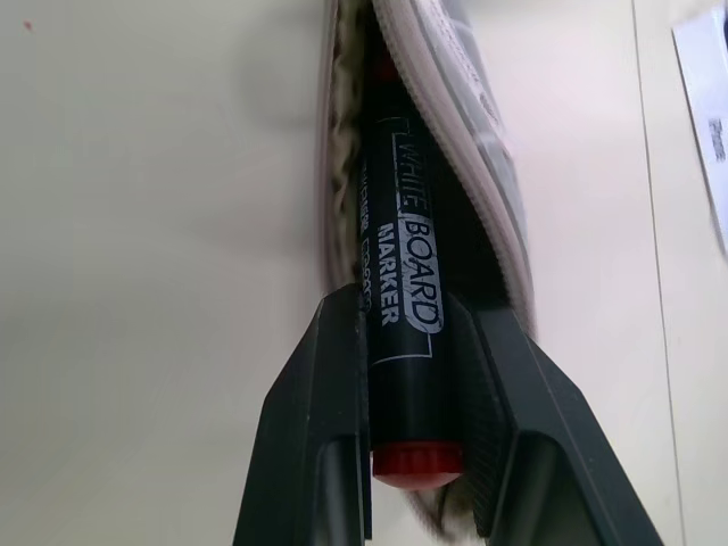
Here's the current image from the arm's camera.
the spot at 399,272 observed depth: 0.09 m.
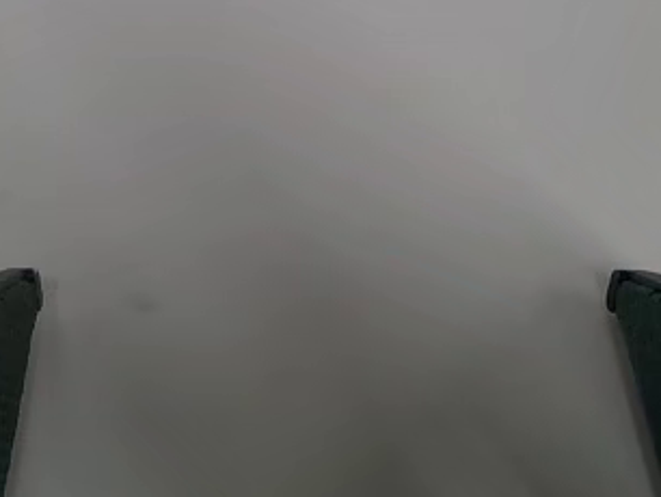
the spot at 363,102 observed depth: 0.12 m.
